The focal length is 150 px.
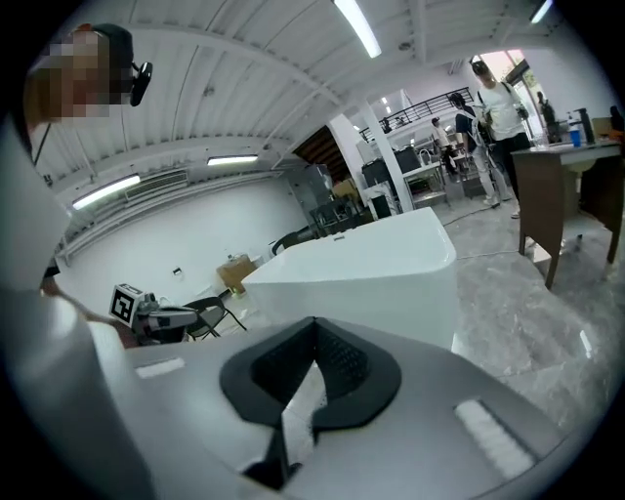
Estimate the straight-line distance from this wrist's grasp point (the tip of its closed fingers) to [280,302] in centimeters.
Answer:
91.1

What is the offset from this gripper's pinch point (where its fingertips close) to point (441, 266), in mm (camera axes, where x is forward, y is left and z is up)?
(241, -368, -4)

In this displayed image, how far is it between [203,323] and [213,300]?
21.8cm

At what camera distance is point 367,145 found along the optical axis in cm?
341.3

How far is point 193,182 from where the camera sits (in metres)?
2.732

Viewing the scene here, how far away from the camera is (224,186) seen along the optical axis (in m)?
3.290

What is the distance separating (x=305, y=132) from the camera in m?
3.006

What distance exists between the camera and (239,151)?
8.900 ft

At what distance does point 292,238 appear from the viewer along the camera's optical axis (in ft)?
7.786

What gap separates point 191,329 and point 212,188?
3.358 meters

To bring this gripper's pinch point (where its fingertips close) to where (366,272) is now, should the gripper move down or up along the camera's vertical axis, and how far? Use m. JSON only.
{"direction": "down", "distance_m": 0.044}

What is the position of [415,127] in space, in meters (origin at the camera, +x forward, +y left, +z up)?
(2.742, -2.551, 3.060)

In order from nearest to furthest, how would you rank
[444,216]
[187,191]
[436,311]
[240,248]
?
[436,311]
[444,216]
[187,191]
[240,248]

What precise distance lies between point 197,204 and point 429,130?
6.004 m

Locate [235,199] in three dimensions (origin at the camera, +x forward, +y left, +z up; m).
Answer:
(3.581, 2.154, 1.255)

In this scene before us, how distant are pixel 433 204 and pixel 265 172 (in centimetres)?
437.2

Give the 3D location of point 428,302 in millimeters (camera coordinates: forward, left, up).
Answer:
(411, -378, -189)

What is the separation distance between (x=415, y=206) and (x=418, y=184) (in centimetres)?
52.7

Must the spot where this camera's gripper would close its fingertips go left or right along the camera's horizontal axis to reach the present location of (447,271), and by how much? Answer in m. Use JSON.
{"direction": "right", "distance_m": 0.392}

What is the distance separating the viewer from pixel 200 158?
224.0 centimetres

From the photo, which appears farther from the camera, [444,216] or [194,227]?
[194,227]

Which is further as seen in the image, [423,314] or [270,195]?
[270,195]

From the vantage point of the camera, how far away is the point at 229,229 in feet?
11.102

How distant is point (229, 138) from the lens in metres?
2.177

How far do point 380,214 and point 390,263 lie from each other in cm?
244.6

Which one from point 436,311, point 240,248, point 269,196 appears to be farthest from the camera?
point 269,196

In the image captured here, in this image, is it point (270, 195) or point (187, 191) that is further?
point (270, 195)
